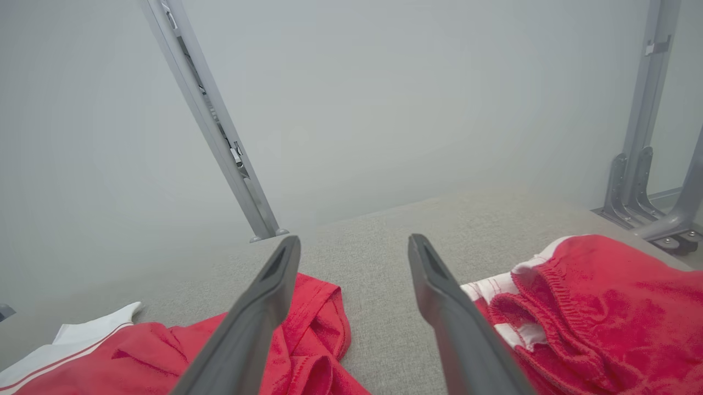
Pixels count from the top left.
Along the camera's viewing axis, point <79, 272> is 82 centimeters out.
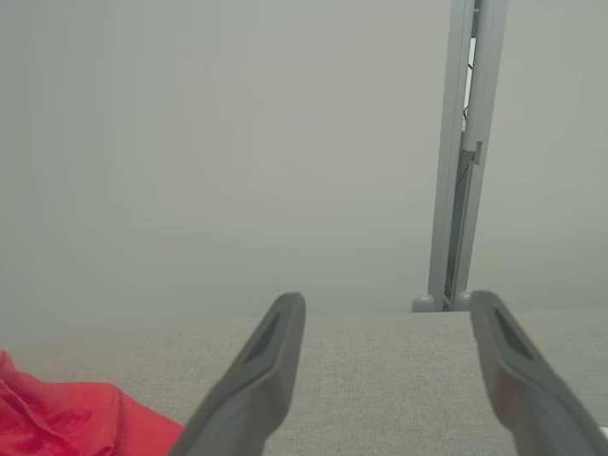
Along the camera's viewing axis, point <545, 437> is 6 centimeters out.
